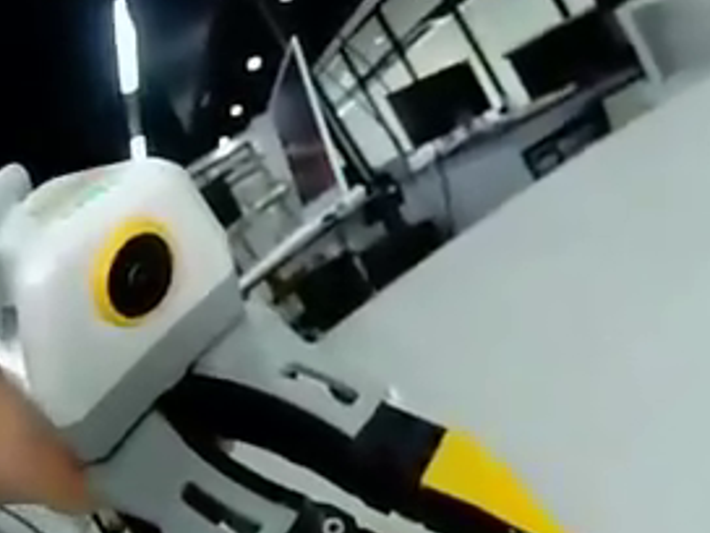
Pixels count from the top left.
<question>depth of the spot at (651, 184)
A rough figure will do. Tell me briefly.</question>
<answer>Roughly 0.46m.</answer>
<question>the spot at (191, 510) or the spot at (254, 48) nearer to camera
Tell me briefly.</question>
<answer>Pretty sure it's the spot at (191, 510).</answer>
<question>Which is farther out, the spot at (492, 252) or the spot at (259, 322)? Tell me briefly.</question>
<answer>The spot at (492, 252) is further.</answer>
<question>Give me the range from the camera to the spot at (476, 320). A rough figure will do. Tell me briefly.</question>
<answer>Looks like 0.40m.</answer>
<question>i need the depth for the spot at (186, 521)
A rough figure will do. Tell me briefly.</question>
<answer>Approximately 0.13m.</answer>
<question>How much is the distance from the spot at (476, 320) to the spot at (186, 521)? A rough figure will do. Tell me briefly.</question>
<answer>Somewhere around 0.30m.</answer>
